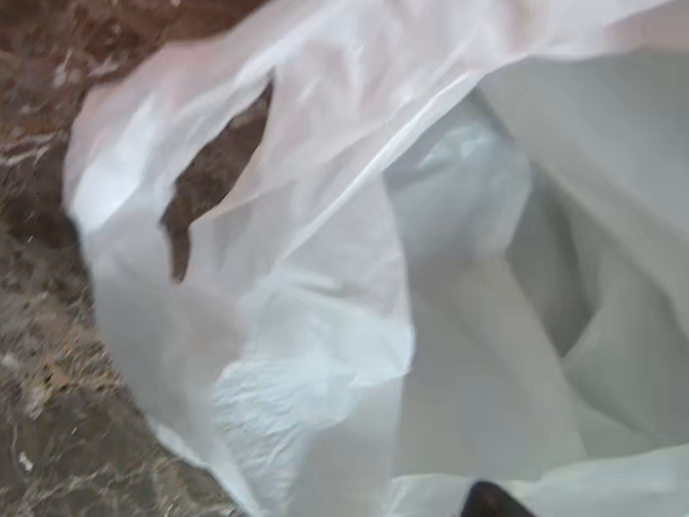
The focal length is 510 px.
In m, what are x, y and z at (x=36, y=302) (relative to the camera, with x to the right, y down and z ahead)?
(-0.174, 0.025, 0.263)

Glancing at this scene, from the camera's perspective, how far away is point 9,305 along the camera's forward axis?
256mm

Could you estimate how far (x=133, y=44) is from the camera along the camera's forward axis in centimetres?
31.8

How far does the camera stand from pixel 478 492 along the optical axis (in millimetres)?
104

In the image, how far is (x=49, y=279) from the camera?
26.8cm

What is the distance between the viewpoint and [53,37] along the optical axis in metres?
0.295

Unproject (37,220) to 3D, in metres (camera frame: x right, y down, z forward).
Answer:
(-0.180, -0.020, 0.271)

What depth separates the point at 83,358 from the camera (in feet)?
0.882

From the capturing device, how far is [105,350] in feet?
0.901

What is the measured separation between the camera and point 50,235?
0.272 m

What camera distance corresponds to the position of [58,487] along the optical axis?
0.827ft
